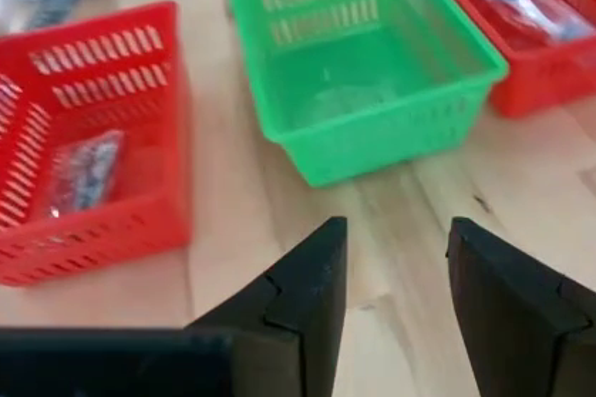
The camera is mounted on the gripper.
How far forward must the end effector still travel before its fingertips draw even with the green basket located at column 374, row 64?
Depth-wise, along the approach, the green basket located at column 374, row 64 lies in front of the fingers by 20.8 cm.
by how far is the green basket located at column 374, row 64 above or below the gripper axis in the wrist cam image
Aligning the fingers with the green basket located at column 374, row 64, as seen in the wrist camera, takes a vertical move of 0.6 cm up.
